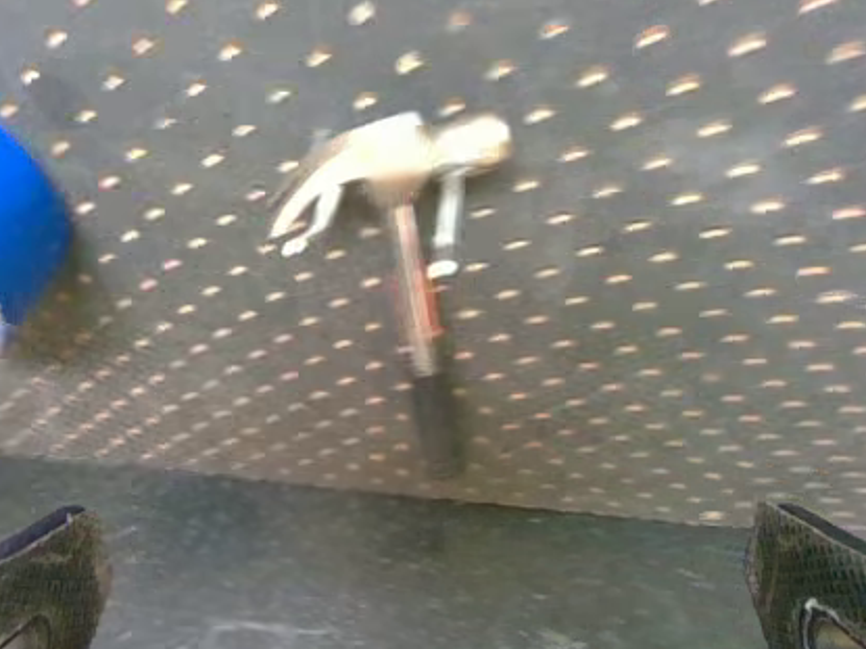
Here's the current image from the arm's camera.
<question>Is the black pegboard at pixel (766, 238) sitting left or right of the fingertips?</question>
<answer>right</answer>
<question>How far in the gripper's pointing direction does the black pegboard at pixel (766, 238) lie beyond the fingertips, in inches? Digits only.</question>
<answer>5.4</answer>
